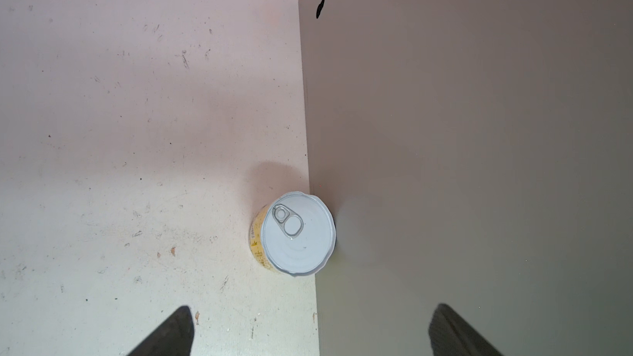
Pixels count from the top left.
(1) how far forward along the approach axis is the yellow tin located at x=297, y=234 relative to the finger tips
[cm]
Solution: Something like 13.2 centimetres.
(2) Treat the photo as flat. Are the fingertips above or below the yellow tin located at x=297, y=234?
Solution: In the photo, the fingertips are below the yellow tin located at x=297, y=234.
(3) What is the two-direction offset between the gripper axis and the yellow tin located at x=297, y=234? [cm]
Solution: Go 1.0 centimetres to the left and 6.8 centimetres down.
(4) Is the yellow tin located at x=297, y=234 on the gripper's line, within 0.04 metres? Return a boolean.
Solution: False
